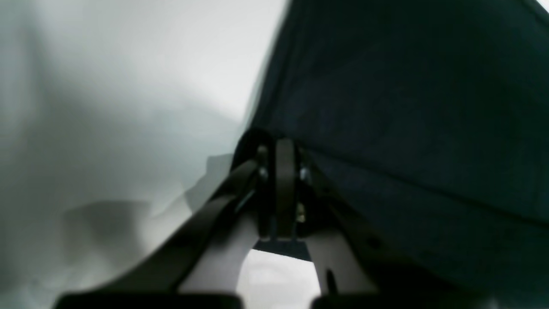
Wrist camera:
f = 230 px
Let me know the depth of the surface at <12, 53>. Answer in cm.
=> 14 centimetres
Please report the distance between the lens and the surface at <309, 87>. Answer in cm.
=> 16 centimetres
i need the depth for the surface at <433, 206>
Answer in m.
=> 0.17 metres
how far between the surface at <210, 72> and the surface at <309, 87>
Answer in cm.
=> 7 centimetres
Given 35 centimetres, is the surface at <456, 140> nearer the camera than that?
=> yes
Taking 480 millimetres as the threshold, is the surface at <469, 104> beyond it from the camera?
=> no
